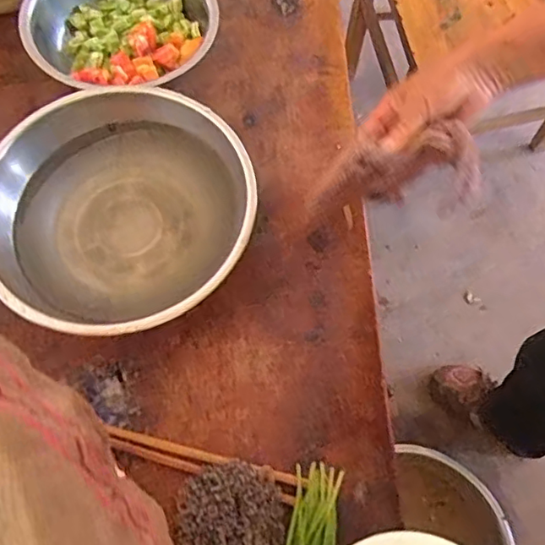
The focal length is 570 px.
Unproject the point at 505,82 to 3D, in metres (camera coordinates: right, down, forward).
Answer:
(0.191, -0.156, 0.454)

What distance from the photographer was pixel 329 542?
1.456 ft

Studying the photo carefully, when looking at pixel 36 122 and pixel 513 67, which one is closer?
pixel 513 67

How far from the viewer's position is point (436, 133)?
1.519 feet

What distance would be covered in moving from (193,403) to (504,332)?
0.828 m

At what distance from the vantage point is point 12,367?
28.2 centimetres

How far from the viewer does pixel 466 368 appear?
1104 millimetres

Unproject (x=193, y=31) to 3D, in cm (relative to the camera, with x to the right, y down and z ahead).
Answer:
(-8.6, -26.4, 60.4)

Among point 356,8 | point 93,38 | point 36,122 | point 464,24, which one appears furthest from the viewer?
point 356,8

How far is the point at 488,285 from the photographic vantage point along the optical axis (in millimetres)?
1182

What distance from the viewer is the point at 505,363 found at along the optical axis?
1.104 meters

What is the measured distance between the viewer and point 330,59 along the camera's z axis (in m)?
0.621

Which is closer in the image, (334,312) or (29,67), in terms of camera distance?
(334,312)

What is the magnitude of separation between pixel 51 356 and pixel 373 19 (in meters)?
0.997

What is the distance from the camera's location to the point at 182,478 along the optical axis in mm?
470

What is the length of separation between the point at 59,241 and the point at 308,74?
0.317 meters

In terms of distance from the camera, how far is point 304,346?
52.2 cm

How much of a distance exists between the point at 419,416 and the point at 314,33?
0.731 meters

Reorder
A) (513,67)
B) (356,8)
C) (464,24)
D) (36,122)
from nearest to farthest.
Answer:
(513,67) < (36,122) < (464,24) < (356,8)

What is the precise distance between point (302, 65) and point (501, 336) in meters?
0.751

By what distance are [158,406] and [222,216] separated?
0.176m

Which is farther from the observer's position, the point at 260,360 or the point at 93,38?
the point at 93,38

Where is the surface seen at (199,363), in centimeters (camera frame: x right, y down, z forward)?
(-6.4, 7.9, 50.6)
